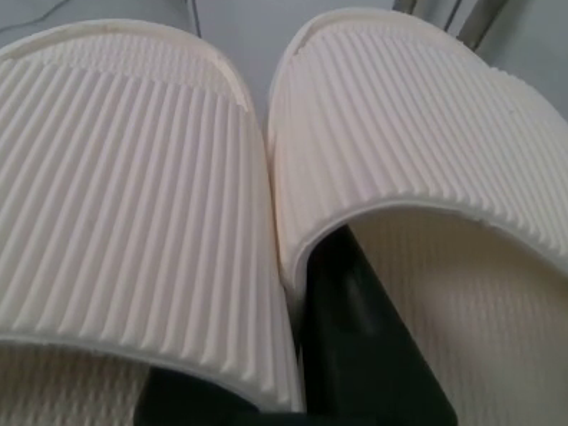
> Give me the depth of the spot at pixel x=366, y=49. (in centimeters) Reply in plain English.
Along the camera's viewing axis, the spot at pixel x=366, y=49 is 13.4 cm out.
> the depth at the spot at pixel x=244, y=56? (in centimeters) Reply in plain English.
From where the picture was taken, the spot at pixel x=244, y=56 is about 50.0 cm away.
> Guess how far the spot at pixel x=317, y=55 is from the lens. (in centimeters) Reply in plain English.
The spot at pixel x=317, y=55 lies at roughly 13.5 cm from the camera.
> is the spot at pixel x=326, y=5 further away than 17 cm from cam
Yes
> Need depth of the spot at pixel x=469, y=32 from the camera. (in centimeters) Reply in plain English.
The spot at pixel x=469, y=32 lies at roughly 26.5 cm from the camera.
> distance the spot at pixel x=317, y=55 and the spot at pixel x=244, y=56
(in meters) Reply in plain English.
The vector from the spot at pixel x=317, y=55 to the spot at pixel x=244, y=56 has a length of 0.390 m.
